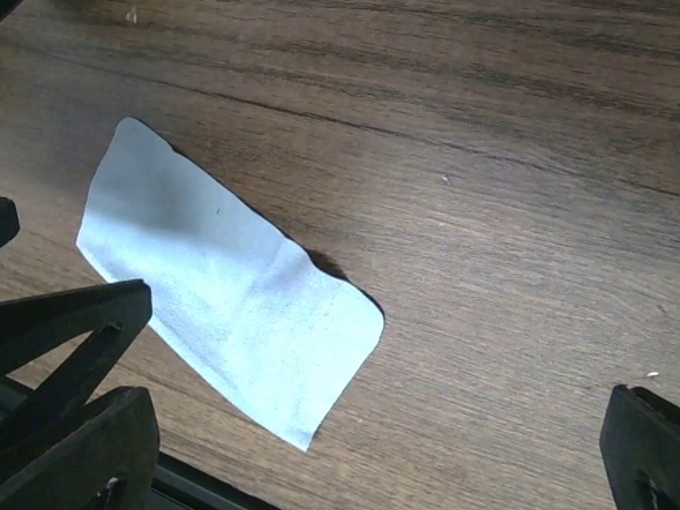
1. Please tell me the depth of the point at (147, 379) as seen from the camera. Answer in mm. Leave out the unit.
257
2. Which is farther away in this picture, the point at (351, 42) or the point at (441, 490)?
point at (441, 490)
3. camera to the point at (594, 379) distance pls
Answer in mm. Leave out the unit.
164
